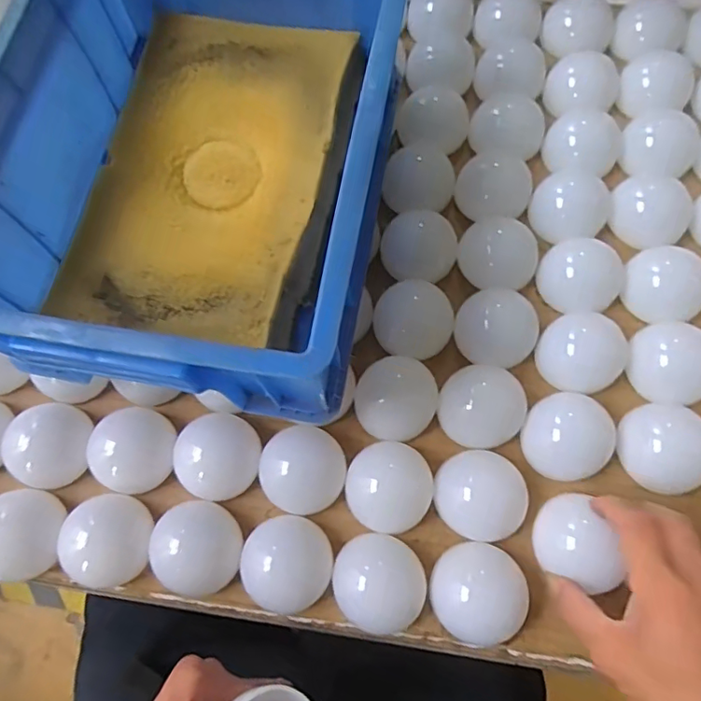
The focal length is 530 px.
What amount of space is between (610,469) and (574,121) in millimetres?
311

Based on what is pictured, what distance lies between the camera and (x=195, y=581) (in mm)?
372

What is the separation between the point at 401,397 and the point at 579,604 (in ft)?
0.58

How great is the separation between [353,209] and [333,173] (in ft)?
0.10

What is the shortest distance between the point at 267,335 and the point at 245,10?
286 millimetres

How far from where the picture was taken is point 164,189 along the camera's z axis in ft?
1.34

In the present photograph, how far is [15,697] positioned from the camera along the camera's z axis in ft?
3.45

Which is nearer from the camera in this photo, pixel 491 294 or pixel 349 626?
pixel 349 626

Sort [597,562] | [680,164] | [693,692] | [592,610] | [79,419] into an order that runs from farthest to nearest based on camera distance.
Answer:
[680,164] → [79,419] → [597,562] → [592,610] → [693,692]

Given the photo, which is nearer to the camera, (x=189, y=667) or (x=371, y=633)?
(x=189, y=667)

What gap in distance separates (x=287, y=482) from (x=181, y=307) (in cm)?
14.8

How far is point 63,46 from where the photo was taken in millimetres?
388

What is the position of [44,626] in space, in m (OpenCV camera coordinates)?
(-0.636, 0.574, 1.068)

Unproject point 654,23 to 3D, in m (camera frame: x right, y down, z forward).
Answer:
(0.299, -0.321, 0.529)

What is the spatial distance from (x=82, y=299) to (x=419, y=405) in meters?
0.26

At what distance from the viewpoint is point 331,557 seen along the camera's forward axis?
0.38 meters

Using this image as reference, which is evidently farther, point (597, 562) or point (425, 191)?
point (425, 191)

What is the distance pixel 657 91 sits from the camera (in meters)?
0.50

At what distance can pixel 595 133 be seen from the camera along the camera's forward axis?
483mm

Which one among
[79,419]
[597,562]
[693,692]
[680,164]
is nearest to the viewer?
[693,692]

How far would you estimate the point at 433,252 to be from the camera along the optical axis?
0.46m

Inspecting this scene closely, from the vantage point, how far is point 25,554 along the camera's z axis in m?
0.38

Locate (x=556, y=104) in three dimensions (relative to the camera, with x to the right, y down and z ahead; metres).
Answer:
(0.195, -0.233, 0.505)
